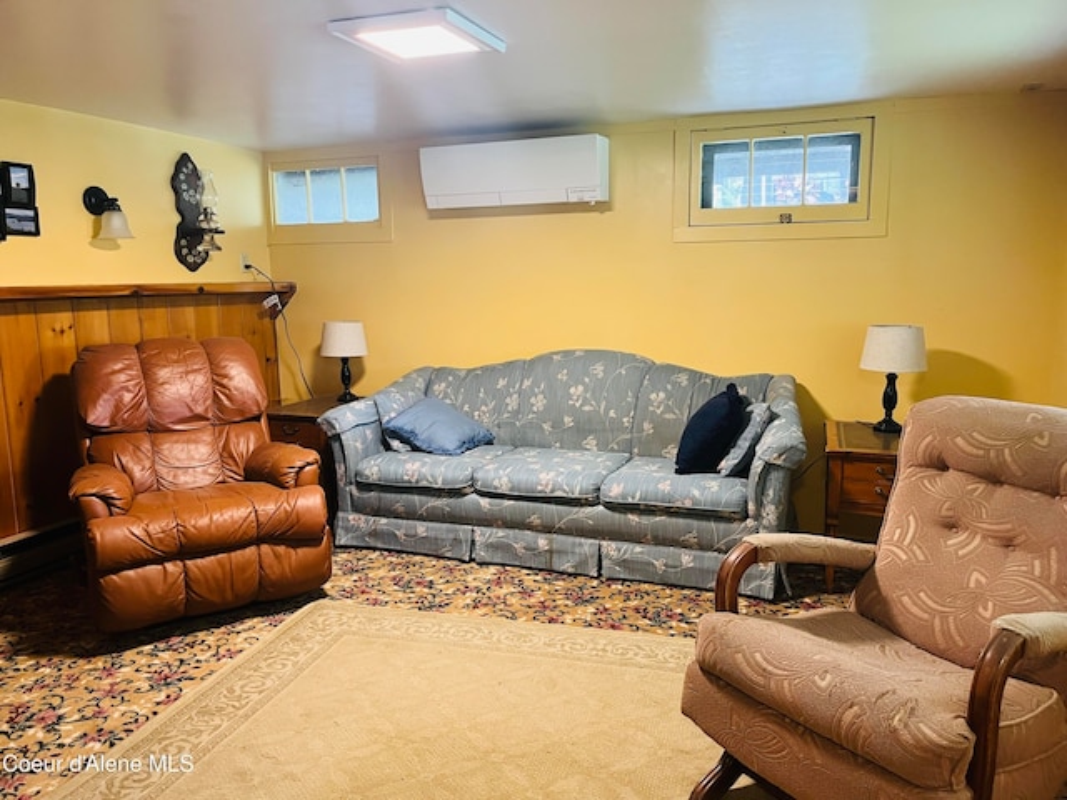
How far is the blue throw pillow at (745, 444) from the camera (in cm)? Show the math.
Edges: (765, 403), (728, 477)
Physical span ≈ 36.6 cm
Apparent span = √((765 − 728)² + (477 − 403)²) = 83 px
Focal length ≈ 810 px
Depth = focal length × physical span / apparent span = 810 × 36.6 / 83 = 357.2 cm
